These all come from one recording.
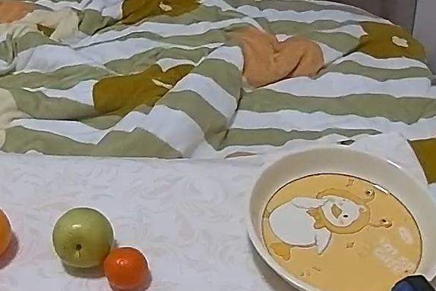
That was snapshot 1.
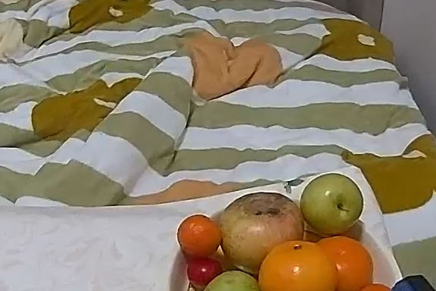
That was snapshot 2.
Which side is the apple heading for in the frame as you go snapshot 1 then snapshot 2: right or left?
right
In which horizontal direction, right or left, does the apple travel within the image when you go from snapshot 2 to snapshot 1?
left
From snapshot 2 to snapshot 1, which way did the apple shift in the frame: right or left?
left
